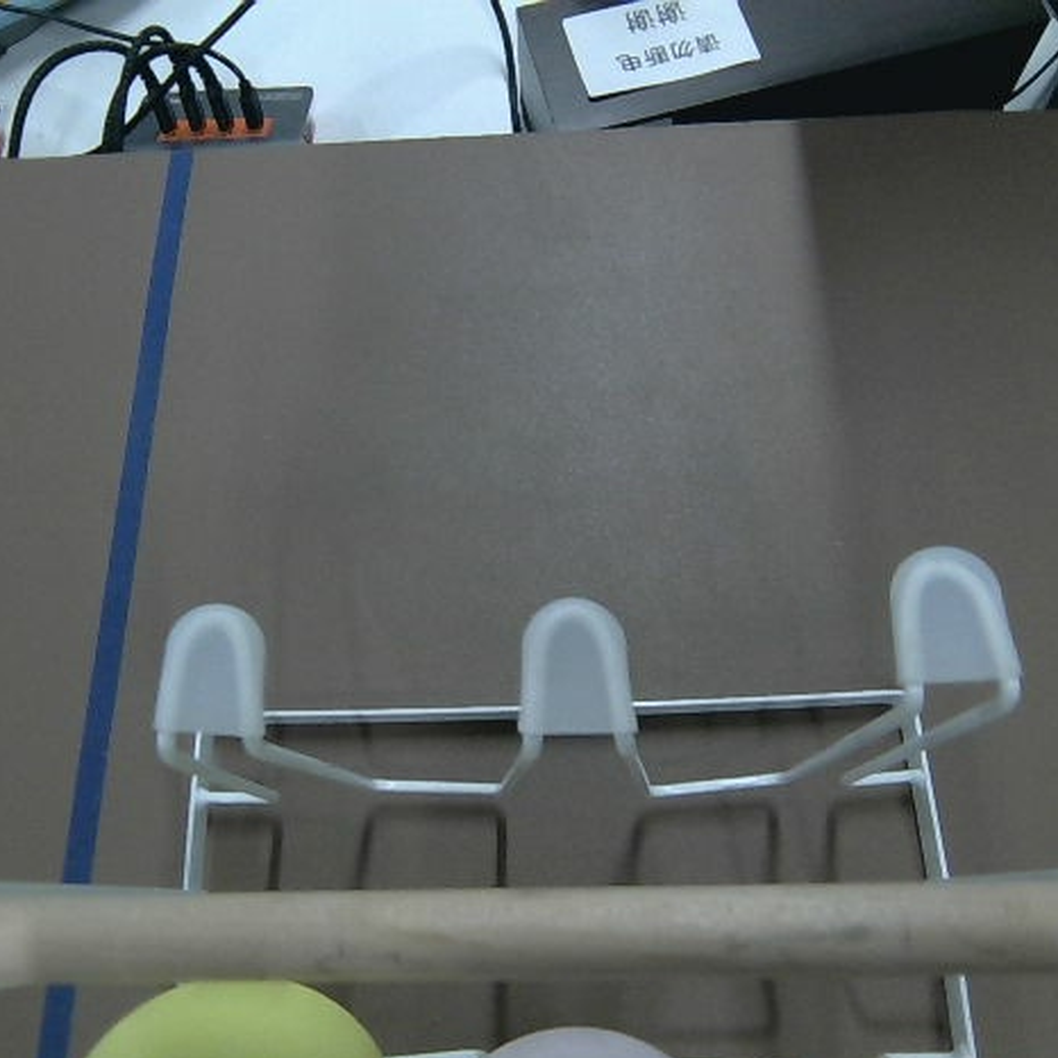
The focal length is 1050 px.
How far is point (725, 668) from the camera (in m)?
0.35
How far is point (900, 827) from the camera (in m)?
0.33
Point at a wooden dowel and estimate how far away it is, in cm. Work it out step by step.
Pixel: (78, 936)
Edge pixels: (535, 891), (536, 977)
Span in pixels = sqrt((536 - 535)^2 + (977 - 891)^2) = 86 px
Real span: about 1.3 cm
Depth = focal length * real span / span in pixels = 1050 * 1.3 / 86 = 15.9 cm
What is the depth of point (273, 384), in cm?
39.7
